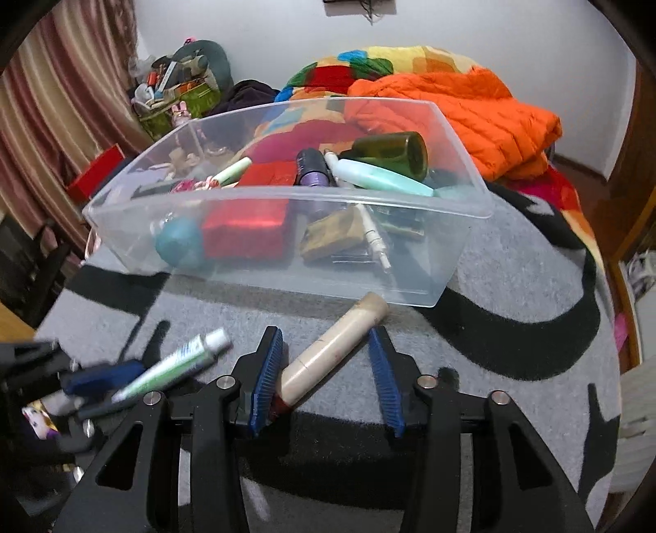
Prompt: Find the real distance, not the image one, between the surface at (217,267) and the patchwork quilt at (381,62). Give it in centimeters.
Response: 83.2

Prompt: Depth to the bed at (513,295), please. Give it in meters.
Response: 0.128

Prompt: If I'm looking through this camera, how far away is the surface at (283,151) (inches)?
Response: 9.2

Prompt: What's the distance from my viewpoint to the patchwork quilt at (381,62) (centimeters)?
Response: 58.1

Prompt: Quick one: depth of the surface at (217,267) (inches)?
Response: 5.8

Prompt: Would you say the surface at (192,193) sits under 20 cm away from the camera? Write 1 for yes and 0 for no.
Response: 1

